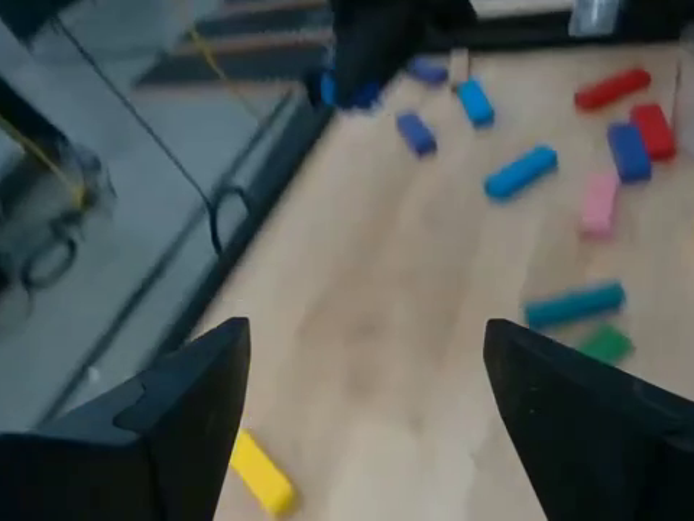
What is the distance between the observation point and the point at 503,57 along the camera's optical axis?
0.65 meters

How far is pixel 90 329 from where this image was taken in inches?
69.78

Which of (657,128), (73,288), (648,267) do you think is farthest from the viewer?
(73,288)

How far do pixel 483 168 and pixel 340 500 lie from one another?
366mm

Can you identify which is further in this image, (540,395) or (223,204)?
(223,204)

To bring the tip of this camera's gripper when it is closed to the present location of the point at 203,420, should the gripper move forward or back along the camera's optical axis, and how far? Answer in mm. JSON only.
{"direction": "back", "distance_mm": 34}

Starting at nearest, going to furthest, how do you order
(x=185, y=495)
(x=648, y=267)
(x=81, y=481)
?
(x=81, y=481) < (x=185, y=495) < (x=648, y=267)

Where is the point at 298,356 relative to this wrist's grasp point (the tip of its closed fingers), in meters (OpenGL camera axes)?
(-0.050, -0.069, -0.324)

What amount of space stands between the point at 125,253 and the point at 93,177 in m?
0.78

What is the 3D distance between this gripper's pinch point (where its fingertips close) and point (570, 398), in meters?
0.05

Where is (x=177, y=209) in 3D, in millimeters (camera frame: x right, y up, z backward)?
(-775, 233, -2100)

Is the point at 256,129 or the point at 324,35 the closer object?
the point at 256,129

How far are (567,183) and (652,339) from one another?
0.597ft

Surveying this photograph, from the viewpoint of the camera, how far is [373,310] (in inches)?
17.50

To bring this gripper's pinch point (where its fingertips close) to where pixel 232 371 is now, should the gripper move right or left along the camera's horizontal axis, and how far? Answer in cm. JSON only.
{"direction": "left", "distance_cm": 2.7}

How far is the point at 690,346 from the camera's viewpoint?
350 mm

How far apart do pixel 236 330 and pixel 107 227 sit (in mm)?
2360

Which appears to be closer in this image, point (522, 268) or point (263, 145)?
point (522, 268)

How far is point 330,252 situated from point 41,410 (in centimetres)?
160.5

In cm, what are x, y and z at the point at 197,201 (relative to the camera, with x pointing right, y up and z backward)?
(-67.7, 26.4, -208.7)

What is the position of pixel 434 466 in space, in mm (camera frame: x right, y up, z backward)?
(64, -150, -342)

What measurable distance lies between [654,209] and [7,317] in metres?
2.35

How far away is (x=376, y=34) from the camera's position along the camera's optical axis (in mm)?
295

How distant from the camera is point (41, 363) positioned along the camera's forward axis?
5.665 ft

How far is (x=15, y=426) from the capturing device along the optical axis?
1.58m

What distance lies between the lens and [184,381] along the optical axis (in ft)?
0.24

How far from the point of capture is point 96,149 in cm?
269.7
